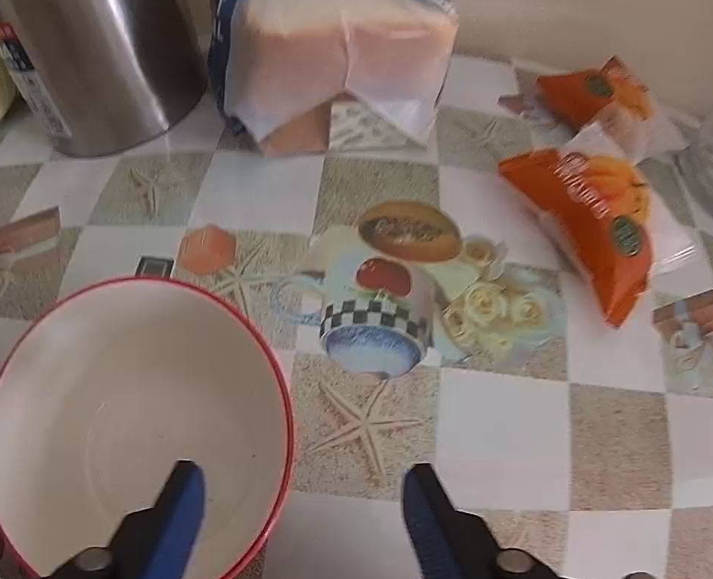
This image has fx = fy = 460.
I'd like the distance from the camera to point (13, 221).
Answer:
~23.1 centimeters
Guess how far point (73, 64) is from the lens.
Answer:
~19.8 centimeters
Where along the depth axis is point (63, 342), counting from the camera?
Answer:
~14.3 centimeters
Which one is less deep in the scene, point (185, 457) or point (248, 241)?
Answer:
point (185, 457)
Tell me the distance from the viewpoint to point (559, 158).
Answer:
~22.3 centimeters
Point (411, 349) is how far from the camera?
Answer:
~20.4 centimeters
